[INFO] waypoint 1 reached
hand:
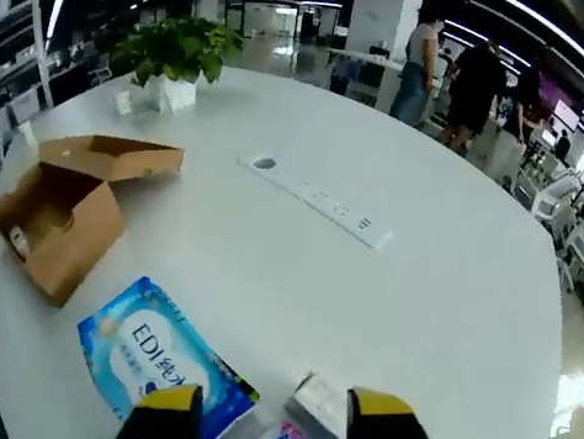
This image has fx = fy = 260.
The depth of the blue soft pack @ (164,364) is 17.7 centimetres.
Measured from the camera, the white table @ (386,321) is 27.2 centimetres away.
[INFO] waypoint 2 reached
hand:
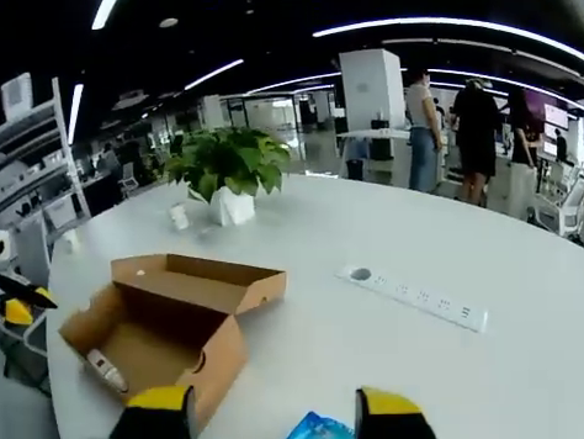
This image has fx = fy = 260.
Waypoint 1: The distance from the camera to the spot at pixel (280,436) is 14.1 centimetres.
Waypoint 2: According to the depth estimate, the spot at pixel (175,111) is 525.7 centimetres from the camera.
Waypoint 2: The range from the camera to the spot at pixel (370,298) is 41.6 centimetres.
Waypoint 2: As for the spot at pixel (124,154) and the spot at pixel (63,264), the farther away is the spot at pixel (124,154).
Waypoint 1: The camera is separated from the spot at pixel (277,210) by 38.5 centimetres.
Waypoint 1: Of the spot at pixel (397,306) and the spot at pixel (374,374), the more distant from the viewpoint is the spot at pixel (397,306).
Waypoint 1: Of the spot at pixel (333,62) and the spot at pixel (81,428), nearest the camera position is the spot at pixel (81,428).
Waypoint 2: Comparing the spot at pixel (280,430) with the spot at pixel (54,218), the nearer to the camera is the spot at pixel (280,430).
